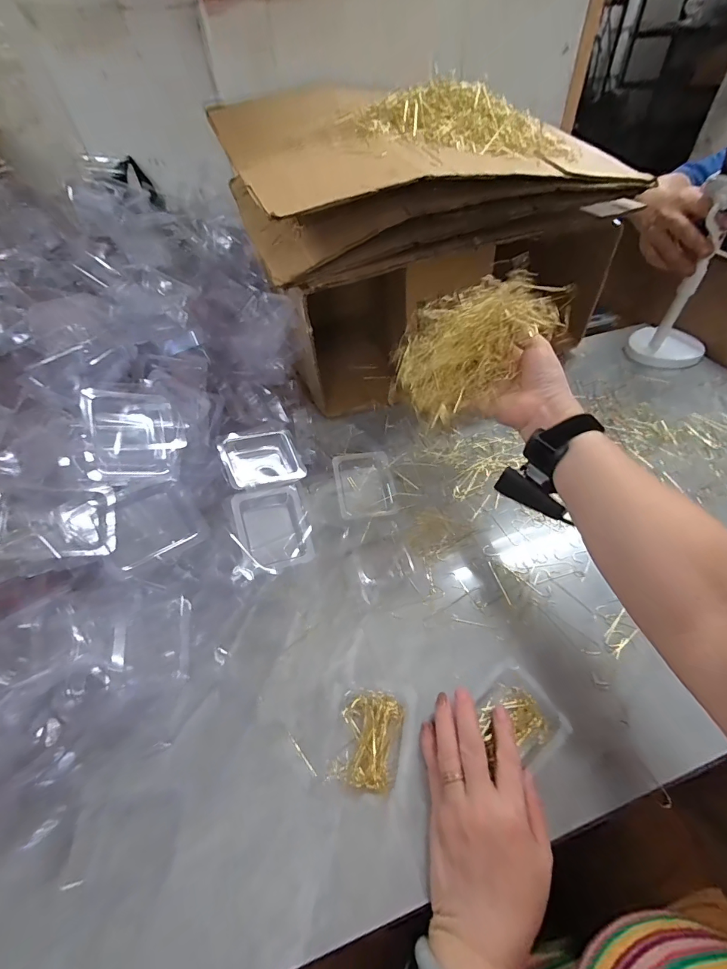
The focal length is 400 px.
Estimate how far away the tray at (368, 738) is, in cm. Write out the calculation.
Edge pixels: (379, 691), (362, 792)
True span: about 9.0 cm
Apparent span = sqrt((379 - 362)^2 + (792 - 691)^2) = 102 px
Distance = focal length * true span / apparent span = 400 * 9.0 / 102 = 35.3 cm
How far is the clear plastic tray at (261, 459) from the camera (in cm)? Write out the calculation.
Edge pixels: (220, 459), (300, 459)
True span: about 9.8 cm
Apparent span = 300 - 220 = 80 px
Distance = focal length * true span / apparent span = 400 * 9.8 / 80 = 49.0 cm
